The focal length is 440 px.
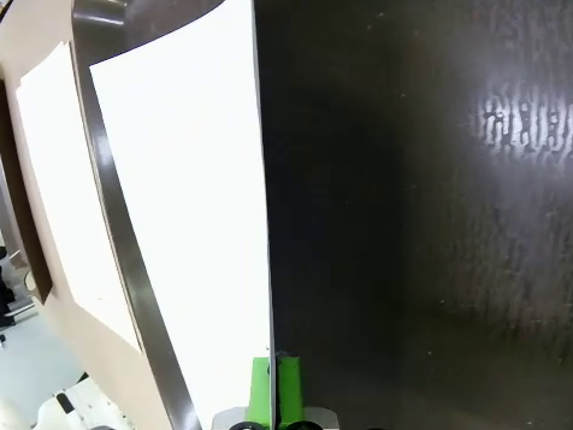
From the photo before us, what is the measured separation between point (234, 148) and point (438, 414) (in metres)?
0.128

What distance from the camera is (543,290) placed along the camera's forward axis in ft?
0.348

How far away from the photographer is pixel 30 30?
373 millimetres

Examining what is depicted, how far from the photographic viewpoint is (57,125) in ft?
1.229

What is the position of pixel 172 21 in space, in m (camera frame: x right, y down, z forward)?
(-0.053, -0.094, 0.190)

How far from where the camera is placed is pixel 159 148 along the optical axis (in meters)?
0.199

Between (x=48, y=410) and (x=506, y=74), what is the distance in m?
1.021

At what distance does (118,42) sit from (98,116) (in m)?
0.045

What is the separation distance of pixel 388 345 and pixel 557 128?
99 millimetres

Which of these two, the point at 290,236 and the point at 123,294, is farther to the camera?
the point at 123,294

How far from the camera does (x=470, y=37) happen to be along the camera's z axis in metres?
0.102

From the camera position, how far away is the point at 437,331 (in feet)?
0.450

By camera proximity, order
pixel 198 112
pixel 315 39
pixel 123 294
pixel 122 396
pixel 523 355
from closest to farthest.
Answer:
pixel 523 355, pixel 315 39, pixel 198 112, pixel 123 294, pixel 122 396

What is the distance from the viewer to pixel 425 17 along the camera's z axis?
0.109 metres

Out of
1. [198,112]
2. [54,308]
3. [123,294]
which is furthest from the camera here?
[54,308]

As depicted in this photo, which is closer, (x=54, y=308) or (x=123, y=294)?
(x=123, y=294)

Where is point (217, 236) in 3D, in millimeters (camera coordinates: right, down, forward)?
(-30, 9, 186)

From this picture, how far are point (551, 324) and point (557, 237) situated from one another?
2.7cm

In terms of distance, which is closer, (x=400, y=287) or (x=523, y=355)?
(x=523, y=355)

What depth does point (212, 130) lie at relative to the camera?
6.64 inches

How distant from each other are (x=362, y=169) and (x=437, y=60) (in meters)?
0.044

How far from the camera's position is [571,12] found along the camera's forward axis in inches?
3.16

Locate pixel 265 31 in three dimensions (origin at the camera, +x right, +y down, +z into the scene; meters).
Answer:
(-0.007, -0.068, 0.152)
